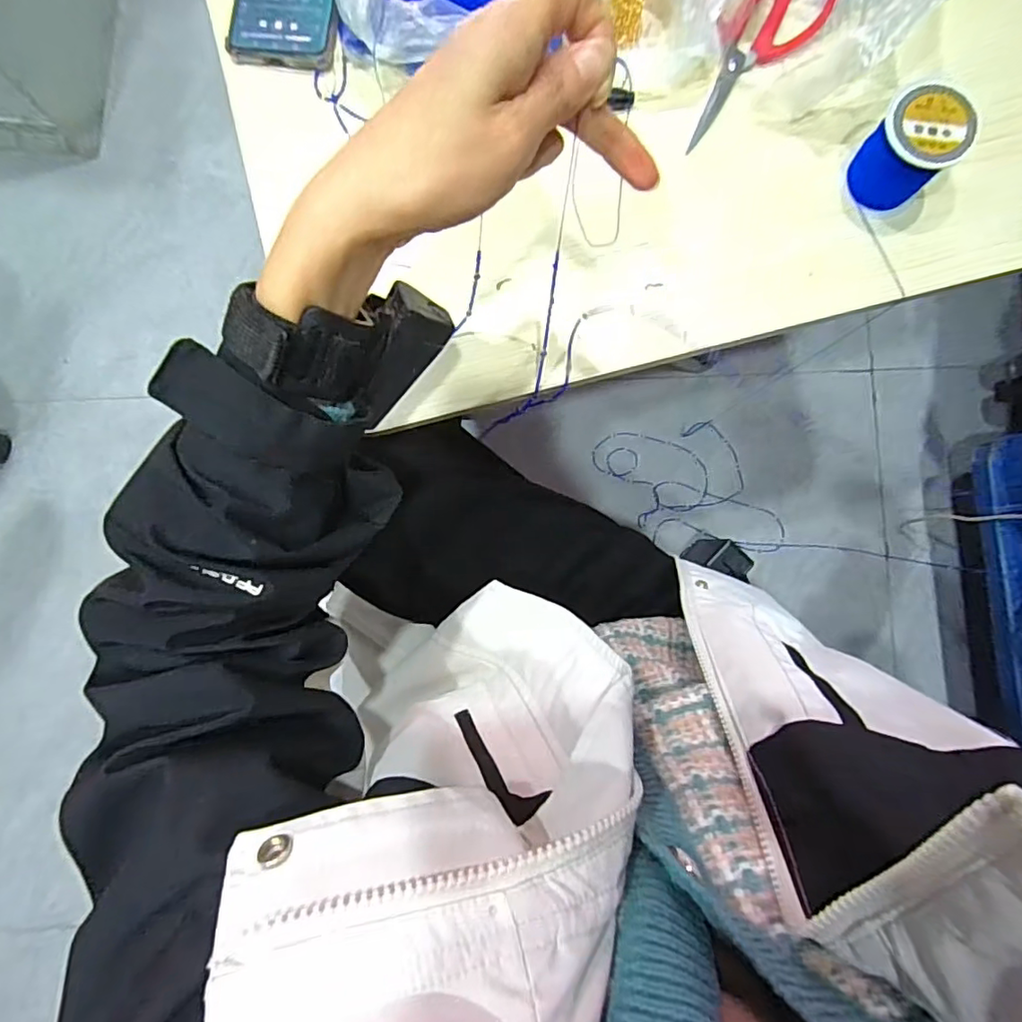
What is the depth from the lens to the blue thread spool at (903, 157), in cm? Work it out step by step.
Edge pixels: (964, 95), (855, 204)
Real span across the view ≈ 10.1 cm
Apparent span = √((964 - 855)² + (204 - 95)²) = 154 px
Focal length ≈ 570 px
Distance = focal length · real span / apparent span = 570 · 10.1 / 154 = 37.4 cm
